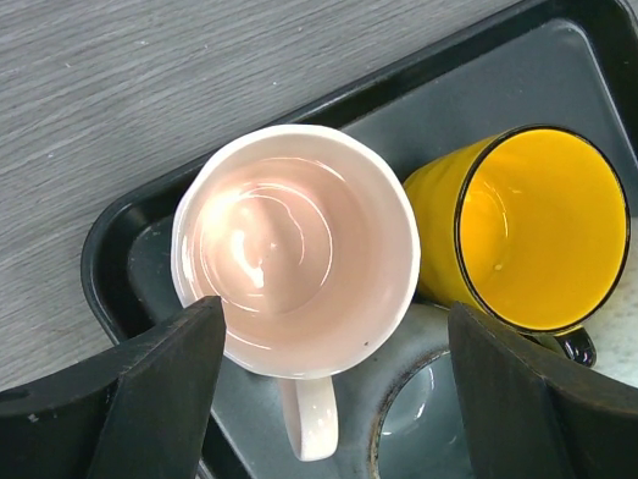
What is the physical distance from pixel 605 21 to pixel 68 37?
30.2cm

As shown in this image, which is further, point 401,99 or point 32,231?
point 401,99

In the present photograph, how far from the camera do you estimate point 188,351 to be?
11.7cm

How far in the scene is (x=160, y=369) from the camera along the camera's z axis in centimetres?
9.9

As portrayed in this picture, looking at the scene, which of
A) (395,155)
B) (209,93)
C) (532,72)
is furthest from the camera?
(532,72)

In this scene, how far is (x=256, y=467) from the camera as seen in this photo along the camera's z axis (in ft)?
0.811

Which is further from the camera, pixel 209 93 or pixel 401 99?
pixel 401 99

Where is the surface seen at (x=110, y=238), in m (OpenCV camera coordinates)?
(-0.093, 0.000, 0.217)

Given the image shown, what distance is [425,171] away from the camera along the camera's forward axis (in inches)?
9.39

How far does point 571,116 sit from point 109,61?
268mm

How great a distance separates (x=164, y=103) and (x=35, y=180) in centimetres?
6.8

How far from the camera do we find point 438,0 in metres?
0.276

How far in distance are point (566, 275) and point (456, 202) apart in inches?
3.04

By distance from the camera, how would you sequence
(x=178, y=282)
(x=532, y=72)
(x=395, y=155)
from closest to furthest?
1. (x=178, y=282)
2. (x=395, y=155)
3. (x=532, y=72)

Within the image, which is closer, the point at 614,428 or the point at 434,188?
the point at 614,428

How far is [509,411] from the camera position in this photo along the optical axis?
94mm

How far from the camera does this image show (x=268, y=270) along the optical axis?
0.244 metres

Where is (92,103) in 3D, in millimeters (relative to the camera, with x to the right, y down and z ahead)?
(-106, -64, 230)

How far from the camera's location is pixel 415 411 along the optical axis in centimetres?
25.3

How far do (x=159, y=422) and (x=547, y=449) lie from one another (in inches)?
2.93

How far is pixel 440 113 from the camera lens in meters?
0.274

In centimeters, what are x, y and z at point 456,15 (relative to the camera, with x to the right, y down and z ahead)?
(8.1, -13.1, 27.8)

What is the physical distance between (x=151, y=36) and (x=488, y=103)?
18.8 cm
